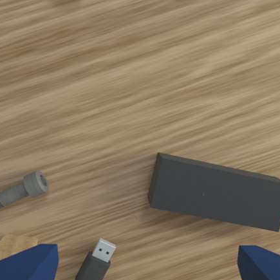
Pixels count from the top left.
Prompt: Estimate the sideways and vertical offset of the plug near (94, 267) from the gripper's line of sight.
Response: Left: 34 mm and down: 69 mm.

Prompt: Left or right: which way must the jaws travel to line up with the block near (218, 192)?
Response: Right.

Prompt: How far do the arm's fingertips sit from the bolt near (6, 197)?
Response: About 118 mm.

